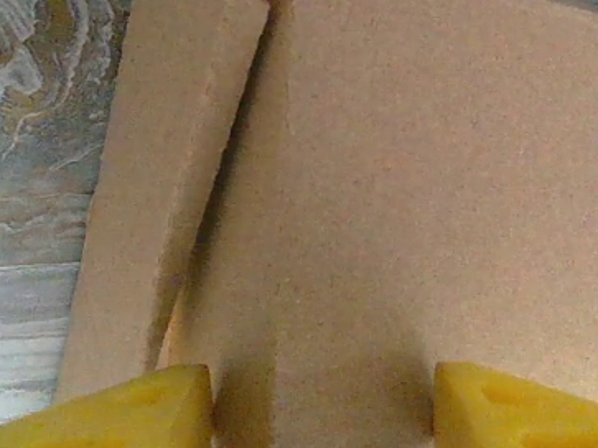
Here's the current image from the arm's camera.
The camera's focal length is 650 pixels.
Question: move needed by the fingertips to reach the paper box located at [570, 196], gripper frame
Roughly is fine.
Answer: Right: 41 mm, up: 20 mm, forward: 25 mm

